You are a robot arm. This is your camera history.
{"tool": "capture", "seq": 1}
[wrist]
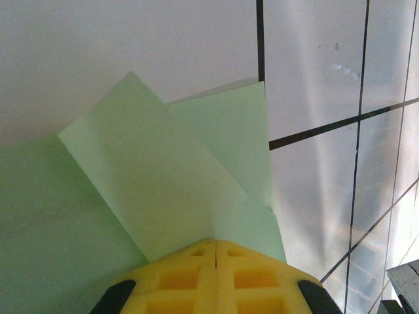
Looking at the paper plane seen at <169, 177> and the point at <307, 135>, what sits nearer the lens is the paper plane seen at <169, 177>.
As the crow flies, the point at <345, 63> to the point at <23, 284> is 17 centimetres.
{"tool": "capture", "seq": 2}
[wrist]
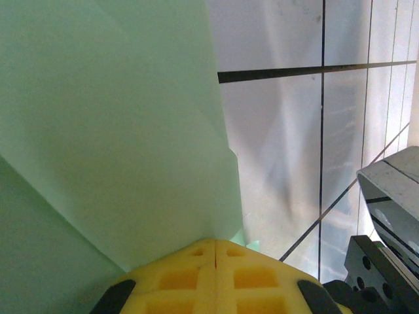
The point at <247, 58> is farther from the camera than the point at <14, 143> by 5 centimetres.
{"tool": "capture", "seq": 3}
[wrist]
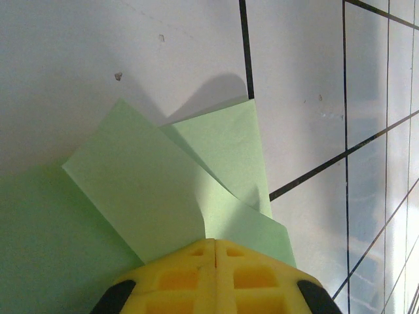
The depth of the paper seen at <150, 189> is 8 centimetres.
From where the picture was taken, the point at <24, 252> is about 6 centimetres away.
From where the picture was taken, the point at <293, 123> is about 13 centimetres away.
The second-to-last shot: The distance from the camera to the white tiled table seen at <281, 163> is 13 centimetres.
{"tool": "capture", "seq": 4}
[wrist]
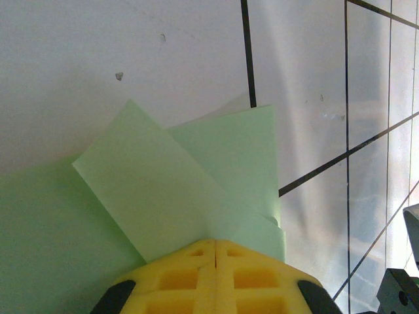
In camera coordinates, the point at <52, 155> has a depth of 6 centimetres.
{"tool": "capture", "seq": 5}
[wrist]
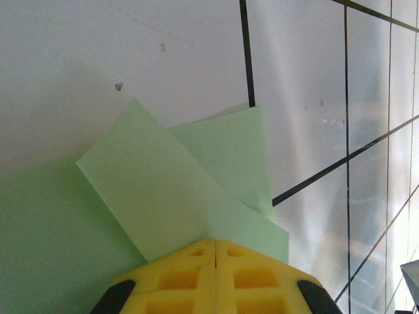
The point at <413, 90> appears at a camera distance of 30 centimetres.
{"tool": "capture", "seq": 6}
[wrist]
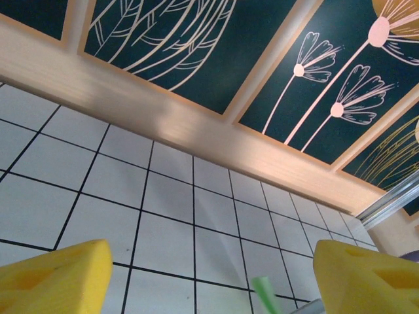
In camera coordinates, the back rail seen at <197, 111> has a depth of 58 centimetres.
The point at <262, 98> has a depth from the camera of 57 centimetres.
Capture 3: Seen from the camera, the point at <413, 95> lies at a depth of 31 centimetres.
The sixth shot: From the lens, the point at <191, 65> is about 52 centimetres away.
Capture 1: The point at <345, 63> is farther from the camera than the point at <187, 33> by 7 centimetres.
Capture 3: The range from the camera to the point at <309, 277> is 7 centimetres.
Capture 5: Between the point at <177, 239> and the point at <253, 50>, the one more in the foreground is the point at <177, 239>.
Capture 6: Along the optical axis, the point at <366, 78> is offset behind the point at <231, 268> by 12 centimetres.
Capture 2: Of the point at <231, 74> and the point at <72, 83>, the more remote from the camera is the point at <231, 74>.
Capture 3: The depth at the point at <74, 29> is 6 centimetres.
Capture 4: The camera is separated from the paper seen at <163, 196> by 8 centimetres.
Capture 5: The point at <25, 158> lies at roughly 6 centimetres from the camera.
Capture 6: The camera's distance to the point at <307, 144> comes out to 66 centimetres.
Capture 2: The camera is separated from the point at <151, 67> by 7 centimetres.
